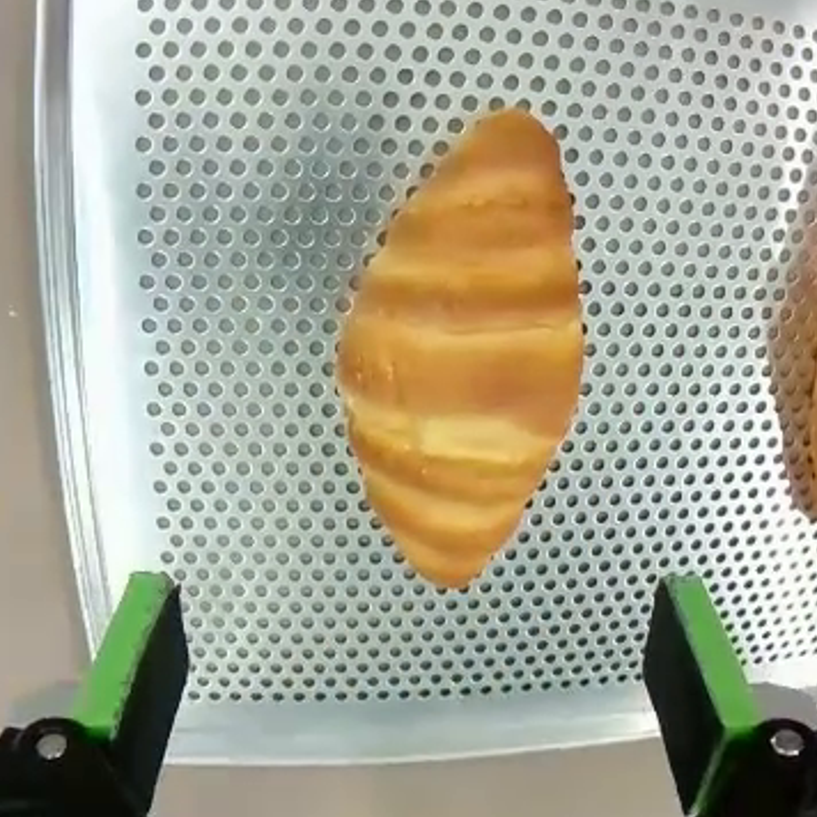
Question: How long is the croissant from one end to the other? A rough figure will do.
Answer: Approx. 0.12 metres.

Question: Could you tell me the width of the croissant? A rough figure will do.
Answer: Approx. 0.07 metres.

Question: What depth does the camera see the perforated tray at? A rough figure will do.
Answer: Approx. 0.24 metres.

